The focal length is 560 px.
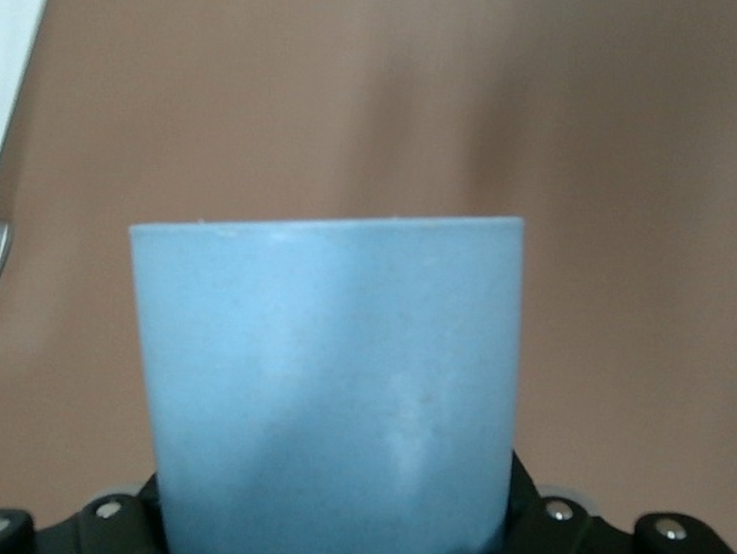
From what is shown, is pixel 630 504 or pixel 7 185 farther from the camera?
pixel 7 185

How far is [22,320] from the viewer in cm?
54.4

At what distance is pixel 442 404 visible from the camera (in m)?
0.091

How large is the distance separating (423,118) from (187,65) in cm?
23.7

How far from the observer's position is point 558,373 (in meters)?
0.467

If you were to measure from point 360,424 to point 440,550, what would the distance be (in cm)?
2.9

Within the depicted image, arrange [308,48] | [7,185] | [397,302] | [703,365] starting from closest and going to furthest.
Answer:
[397,302] → [703,365] → [308,48] → [7,185]

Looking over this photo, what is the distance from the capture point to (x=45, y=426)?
1.751ft

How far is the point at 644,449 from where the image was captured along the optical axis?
1.486 ft

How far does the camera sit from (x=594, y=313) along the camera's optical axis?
46.5 cm

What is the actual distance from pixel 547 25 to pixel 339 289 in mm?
491

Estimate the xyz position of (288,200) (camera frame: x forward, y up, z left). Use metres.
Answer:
(0.511, 0.071, 0.073)

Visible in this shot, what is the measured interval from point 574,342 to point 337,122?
0.937 ft

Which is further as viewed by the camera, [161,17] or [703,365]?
[161,17]

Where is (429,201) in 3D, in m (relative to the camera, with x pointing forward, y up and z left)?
(0.492, 0.067, -0.054)

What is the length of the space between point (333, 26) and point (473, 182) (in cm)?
20.0

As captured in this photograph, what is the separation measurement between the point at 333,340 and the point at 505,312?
3.2 cm

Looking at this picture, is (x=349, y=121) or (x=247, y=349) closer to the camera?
(x=247, y=349)

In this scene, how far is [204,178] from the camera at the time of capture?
1.721 feet

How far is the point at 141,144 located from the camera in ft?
1.759

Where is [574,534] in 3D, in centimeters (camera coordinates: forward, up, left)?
(10.4, -4.8, -3.9)

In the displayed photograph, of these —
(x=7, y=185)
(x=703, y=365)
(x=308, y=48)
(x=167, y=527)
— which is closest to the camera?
(x=167, y=527)

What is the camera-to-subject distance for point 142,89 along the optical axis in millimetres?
539
